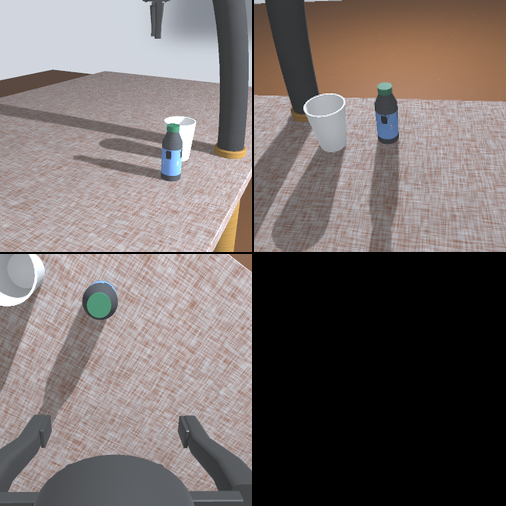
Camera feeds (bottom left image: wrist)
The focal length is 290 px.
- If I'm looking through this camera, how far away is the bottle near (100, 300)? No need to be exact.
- ~36 centimeters
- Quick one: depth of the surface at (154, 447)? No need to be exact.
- ~60 centimeters
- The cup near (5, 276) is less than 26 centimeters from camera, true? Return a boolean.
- false
